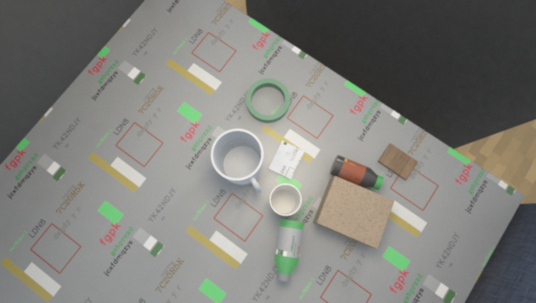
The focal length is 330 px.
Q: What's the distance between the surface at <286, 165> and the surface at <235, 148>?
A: Roughly 4.7 inches
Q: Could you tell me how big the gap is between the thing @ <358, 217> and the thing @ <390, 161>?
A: Roughly 2.6 inches
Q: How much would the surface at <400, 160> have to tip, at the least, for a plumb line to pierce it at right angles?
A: Roughly 0 degrees
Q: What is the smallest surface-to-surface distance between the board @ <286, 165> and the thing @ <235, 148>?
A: Roughly 0.5 inches
